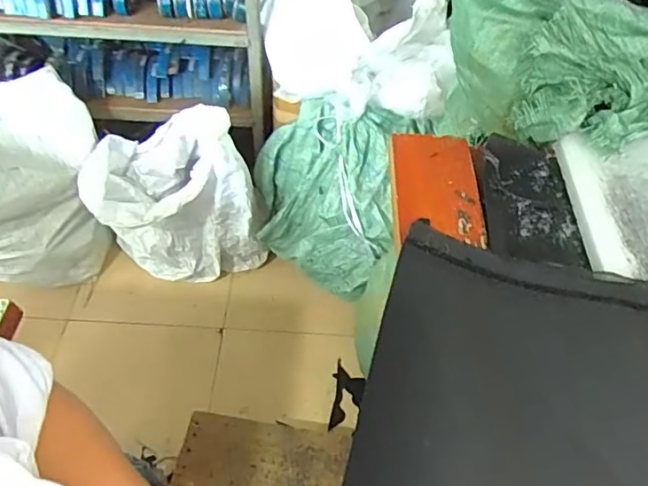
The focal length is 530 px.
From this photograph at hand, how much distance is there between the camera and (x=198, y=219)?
1.632 m

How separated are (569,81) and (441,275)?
401 mm

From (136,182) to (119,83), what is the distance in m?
0.285

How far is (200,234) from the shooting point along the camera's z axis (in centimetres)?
166.0

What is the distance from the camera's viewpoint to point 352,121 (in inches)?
56.76

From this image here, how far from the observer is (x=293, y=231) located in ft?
5.420

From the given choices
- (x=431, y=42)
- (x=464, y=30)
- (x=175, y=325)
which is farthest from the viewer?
(x=175, y=325)

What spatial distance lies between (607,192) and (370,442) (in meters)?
0.481

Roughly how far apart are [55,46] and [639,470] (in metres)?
1.595

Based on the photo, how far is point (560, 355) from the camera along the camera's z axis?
0.555 m

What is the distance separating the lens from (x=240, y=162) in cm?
143.3

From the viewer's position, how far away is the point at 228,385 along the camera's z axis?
160.6cm

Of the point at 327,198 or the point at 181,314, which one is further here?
the point at 181,314

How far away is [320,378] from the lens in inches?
63.64

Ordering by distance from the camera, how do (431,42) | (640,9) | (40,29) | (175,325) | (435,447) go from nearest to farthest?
(435,447) < (640,9) < (40,29) < (431,42) < (175,325)

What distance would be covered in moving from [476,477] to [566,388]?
0.137 meters

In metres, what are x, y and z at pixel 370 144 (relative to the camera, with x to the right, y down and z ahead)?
(0.124, -0.265, 1.433)

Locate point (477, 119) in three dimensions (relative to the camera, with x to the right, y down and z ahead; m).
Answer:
(0.280, -0.226, 0.977)

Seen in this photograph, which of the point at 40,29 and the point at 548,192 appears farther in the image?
the point at 40,29

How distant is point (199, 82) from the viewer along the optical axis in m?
1.581

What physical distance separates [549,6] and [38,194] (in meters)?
1.287

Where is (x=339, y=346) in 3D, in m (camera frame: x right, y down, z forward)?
(0.050, 0.322, 1.665)

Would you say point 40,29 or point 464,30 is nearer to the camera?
point 464,30
